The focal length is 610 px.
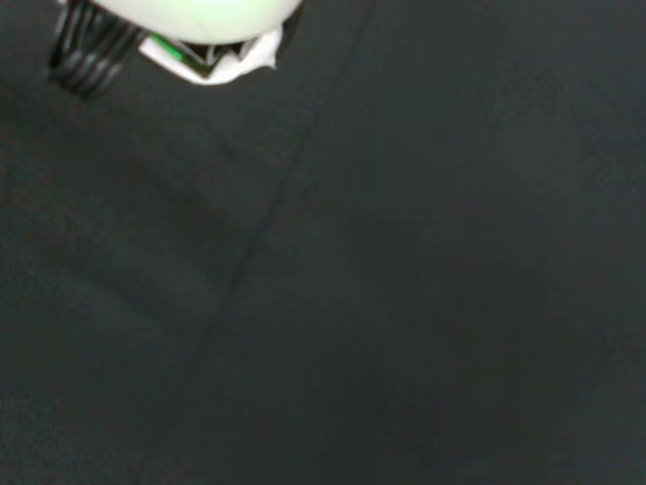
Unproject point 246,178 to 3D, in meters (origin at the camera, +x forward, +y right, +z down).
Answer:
(0.367, -0.047, -0.039)

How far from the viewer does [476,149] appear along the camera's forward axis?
19.28 inches

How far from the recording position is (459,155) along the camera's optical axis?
47.7cm

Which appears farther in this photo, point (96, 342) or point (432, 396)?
point (432, 396)

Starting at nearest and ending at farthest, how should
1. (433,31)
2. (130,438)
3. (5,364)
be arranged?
1. (5,364)
2. (130,438)
3. (433,31)

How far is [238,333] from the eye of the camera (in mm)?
341

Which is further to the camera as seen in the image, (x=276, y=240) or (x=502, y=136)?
(x=502, y=136)

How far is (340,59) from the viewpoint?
0.430m

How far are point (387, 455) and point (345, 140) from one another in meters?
0.204

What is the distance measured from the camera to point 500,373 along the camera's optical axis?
1.471ft

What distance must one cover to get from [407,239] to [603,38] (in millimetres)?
372

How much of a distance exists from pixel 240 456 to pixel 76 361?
3.86 inches

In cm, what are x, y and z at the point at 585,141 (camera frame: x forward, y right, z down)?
(57.9, 24.2, -9.5)

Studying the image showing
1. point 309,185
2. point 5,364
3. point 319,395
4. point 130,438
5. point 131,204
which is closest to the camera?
point 5,364

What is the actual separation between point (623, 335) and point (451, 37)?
0.296 meters

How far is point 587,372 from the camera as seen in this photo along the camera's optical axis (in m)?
0.504

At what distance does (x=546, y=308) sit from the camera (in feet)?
1.619

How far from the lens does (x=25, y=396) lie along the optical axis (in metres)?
0.278

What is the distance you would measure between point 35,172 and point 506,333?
333 millimetres

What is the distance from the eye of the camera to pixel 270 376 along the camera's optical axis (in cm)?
34.6

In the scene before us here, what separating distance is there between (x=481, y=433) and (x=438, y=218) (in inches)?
6.01

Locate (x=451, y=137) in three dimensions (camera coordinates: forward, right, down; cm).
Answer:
(47.7, 9.7, -8.2)

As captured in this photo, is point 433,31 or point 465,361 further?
point 433,31
